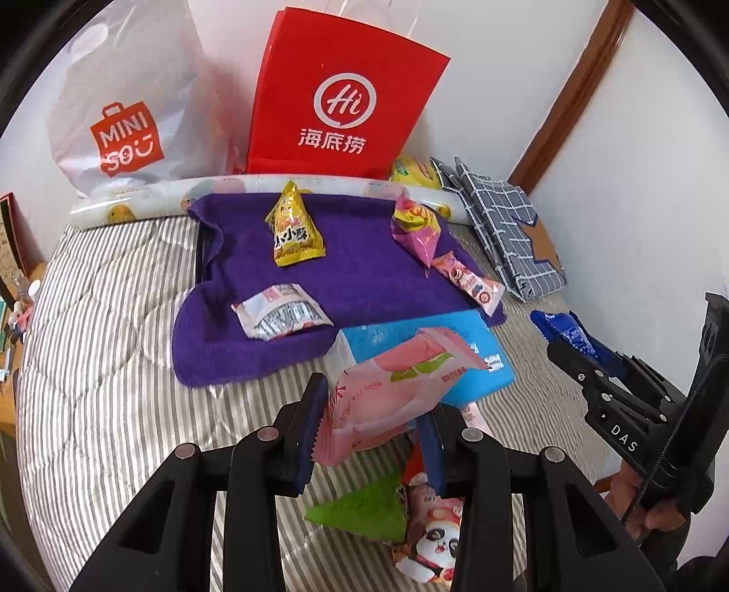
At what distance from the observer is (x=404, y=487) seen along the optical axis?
18.1 centimetres

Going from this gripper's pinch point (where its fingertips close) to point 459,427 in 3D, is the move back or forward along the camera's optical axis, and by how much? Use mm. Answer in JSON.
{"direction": "back", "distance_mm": 50}

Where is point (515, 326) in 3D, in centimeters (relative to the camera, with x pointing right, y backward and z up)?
(22.0, -38.3, -2.5)

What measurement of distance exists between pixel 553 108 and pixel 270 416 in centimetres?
88.3

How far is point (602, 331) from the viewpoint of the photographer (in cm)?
52.1

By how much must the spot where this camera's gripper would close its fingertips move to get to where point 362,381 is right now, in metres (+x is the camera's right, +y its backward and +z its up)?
(-0.002, 0.031, 0.009)

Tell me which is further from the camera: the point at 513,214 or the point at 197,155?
the point at 513,214

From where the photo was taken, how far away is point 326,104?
0.290 metres

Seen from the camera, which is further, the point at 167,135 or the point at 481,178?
the point at 481,178

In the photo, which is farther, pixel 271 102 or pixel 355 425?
pixel 271 102

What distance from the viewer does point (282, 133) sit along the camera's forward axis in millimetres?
308

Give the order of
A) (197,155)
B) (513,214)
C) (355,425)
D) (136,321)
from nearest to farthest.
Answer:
(355,425) → (136,321) → (197,155) → (513,214)

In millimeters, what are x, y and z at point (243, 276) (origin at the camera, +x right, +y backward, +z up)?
(-130, -265, 35)

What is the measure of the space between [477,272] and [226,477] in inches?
14.15

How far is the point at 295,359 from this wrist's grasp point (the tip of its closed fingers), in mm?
112

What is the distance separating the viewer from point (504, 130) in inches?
20.85

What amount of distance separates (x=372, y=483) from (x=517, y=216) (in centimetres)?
60.6

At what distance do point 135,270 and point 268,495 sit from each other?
0.978 ft

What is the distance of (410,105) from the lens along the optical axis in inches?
12.49

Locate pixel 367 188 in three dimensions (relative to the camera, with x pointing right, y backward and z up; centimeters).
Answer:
(-0.4, -37.4, 17.4)

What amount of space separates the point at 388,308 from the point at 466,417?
5.61 inches

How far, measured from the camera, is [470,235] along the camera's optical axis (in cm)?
50.2

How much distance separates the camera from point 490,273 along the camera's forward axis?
1.465 feet

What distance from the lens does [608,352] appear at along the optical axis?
0.164m

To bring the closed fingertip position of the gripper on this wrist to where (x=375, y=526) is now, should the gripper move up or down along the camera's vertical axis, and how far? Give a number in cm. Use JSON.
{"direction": "down", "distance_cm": 9.5}

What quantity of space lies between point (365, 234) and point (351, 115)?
17.3cm

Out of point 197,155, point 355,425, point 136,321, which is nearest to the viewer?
point 355,425
